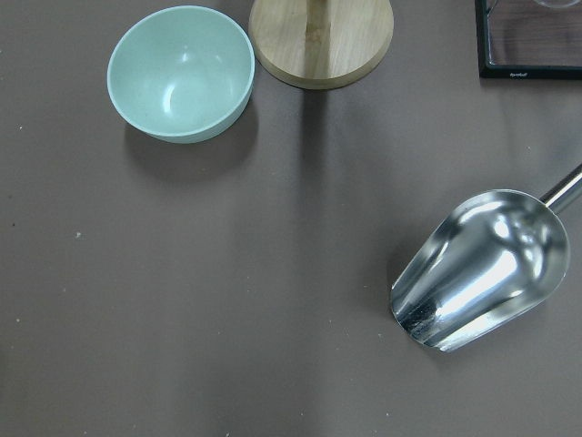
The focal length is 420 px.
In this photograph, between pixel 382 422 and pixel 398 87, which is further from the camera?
pixel 398 87

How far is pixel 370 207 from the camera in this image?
1.288 ft

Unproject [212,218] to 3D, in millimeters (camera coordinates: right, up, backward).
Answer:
(-76, -1, -400)

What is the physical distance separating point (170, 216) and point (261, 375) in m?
0.17

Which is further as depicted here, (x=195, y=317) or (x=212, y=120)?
(x=212, y=120)

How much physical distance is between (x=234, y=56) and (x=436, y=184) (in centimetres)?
22.9

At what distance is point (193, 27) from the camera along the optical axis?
408mm

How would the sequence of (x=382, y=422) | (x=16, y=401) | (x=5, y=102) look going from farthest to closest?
(x=5, y=102) > (x=16, y=401) > (x=382, y=422)

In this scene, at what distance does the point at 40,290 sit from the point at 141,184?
0.14 meters

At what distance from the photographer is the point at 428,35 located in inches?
17.10

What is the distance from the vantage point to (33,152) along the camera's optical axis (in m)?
0.43

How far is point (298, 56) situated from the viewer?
425 millimetres

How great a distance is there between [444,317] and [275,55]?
296mm

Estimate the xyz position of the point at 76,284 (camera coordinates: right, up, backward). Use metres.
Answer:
(-0.201, -0.063, -0.392)

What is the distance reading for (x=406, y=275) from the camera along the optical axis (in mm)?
353

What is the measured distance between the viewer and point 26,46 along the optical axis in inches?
18.20

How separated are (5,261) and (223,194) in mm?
218

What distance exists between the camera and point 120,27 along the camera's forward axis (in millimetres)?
460

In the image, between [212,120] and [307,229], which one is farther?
[212,120]

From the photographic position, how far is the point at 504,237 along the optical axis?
354 millimetres

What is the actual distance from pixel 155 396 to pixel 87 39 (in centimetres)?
37.7

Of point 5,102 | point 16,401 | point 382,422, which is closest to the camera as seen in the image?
point 382,422

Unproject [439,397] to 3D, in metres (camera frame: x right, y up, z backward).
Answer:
(0.122, -0.149, -0.348)
